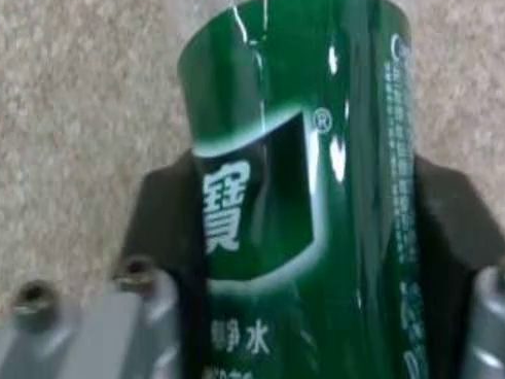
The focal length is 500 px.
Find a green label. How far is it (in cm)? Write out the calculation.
Location: (297, 76)
Endpoints: (205, 234), (414, 224)
Size in the image = √((414 − 205)² + (234 − 224)²) = 209 px
Physical size ≈ 4.1 cm
Depth = focal length × physical size ÷ size in the image = 500 × 4.1 ÷ 209 = 9.8 cm
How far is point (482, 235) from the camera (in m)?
0.091
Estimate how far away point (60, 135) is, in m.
0.137
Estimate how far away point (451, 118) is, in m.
0.135
